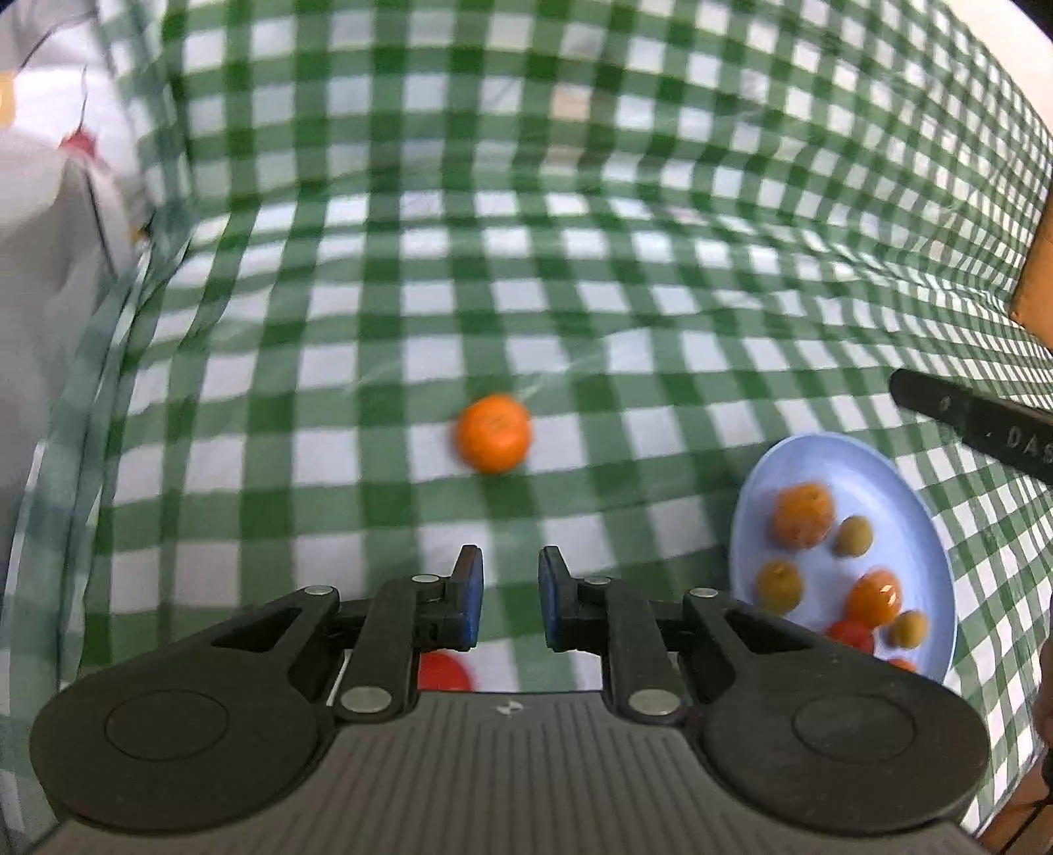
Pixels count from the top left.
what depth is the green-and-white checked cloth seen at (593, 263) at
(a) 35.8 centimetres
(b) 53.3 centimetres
(a)
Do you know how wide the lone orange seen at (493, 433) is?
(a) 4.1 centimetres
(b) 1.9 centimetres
(a)
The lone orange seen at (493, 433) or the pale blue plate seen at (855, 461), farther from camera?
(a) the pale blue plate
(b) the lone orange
(a)
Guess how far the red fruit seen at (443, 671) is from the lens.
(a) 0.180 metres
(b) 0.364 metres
(a)
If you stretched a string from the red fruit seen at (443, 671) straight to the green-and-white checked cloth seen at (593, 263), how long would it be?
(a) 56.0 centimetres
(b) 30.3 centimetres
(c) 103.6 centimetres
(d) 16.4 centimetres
(b)
